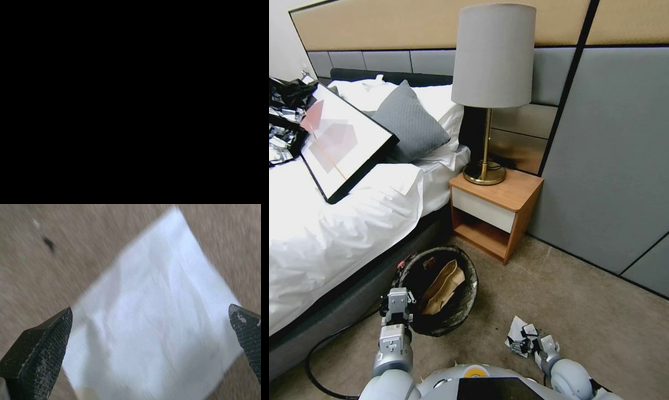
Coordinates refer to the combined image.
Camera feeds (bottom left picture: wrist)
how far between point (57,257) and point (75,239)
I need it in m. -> 0.021 m
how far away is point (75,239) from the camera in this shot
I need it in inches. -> 6.5 in
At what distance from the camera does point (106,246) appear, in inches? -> 6.4 in
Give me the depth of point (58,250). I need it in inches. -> 6.5 in
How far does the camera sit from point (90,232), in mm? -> 165 mm
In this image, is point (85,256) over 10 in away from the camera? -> No
